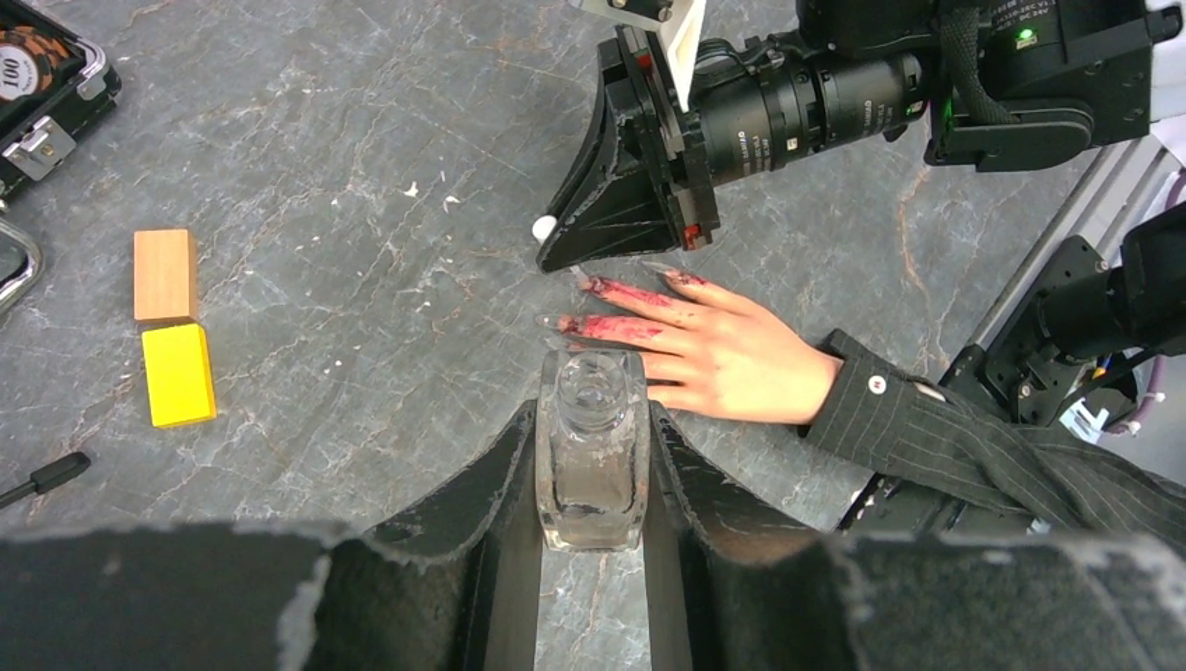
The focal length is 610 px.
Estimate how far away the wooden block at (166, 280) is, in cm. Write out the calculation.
True span: about 5.0 cm
Edge pixels: (166, 231), (166, 322)
Span in the image = 322 - 231 = 91 px
Depth = focal length * true span / span in the image = 610 * 5.0 / 91 = 33.5 cm
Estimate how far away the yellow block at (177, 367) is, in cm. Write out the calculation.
True span: about 5.0 cm
Edge pixels: (172, 328), (185, 423)
Span in the image = sqrt((185 - 172)^2 + (423 - 328)^2) = 96 px
Depth = focal length * true span / span in the image = 610 * 5.0 / 96 = 31.8 cm
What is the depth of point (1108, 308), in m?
0.444
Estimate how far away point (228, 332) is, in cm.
32.9
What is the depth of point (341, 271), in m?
0.356
